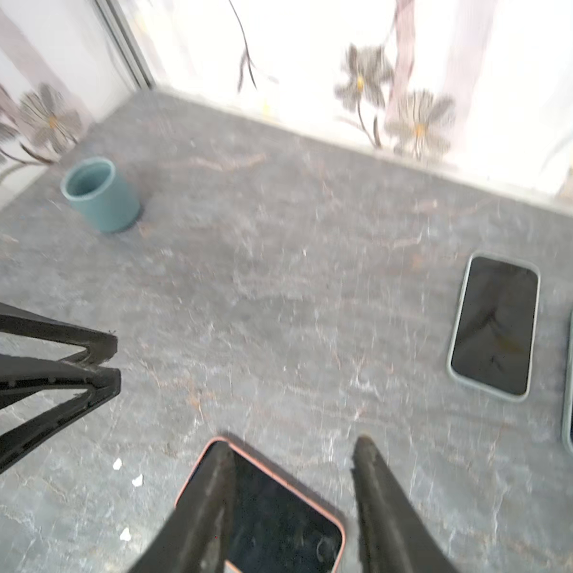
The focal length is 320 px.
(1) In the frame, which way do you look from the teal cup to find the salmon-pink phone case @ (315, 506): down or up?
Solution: Down
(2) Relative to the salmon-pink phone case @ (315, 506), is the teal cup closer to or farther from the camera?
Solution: Farther
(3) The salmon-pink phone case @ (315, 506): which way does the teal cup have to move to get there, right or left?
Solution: Right
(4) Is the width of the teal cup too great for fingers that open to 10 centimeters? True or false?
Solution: False
